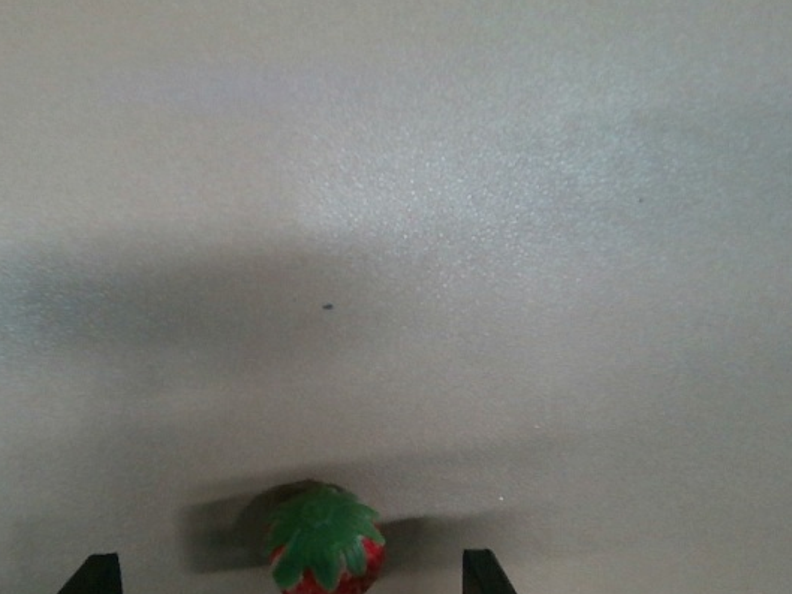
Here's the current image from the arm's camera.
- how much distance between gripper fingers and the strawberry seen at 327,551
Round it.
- I estimate 3 cm.
